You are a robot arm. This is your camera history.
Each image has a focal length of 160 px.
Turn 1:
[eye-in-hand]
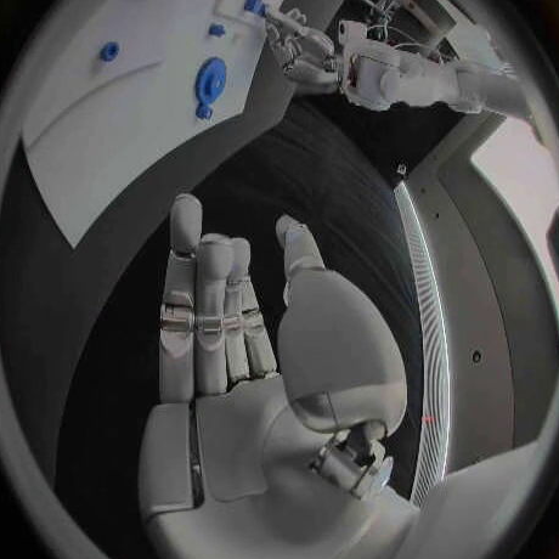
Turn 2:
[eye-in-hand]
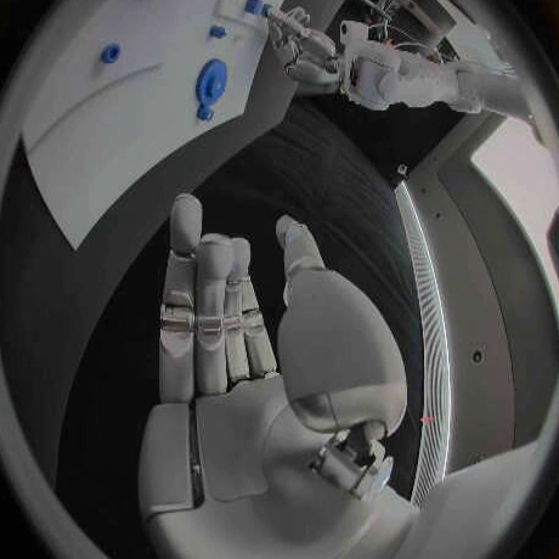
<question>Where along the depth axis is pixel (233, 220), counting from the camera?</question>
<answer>approximately 73.4 cm</answer>
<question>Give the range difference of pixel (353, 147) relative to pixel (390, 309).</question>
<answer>approximately 103.2 cm</answer>
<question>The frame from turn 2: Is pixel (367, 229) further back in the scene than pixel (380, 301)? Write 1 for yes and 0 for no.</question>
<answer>1</answer>
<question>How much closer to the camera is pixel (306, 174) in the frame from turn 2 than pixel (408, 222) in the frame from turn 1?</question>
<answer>79.4 cm</answer>
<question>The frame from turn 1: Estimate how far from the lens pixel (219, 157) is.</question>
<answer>approximately 35.1 cm</answer>
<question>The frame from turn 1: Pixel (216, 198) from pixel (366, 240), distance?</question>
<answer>approximately 111.1 cm</answer>
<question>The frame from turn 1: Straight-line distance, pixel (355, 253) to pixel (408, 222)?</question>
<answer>approximately 173.8 cm</answer>
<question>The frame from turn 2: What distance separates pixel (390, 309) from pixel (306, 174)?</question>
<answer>approximately 103.0 cm</answer>
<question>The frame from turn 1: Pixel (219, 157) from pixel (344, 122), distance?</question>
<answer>approximately 288.8 cm</answer>
